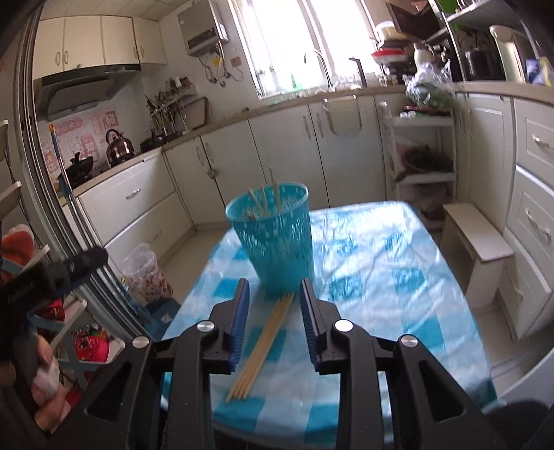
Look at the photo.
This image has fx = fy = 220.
Please tell me the depth of pixel column 447, row 176 as seen from the camera.
31.8 in

Estimate the distance between the camera and pixel column 421, row 236.
14.8 in

I'd like to know which is nearer the camera: pixel column 208, row 96 or pixel column 265, row 247.
pixel column 265, row 247

How far is pixel column 135, row 129 from me, looking through this camera?
66.3 in

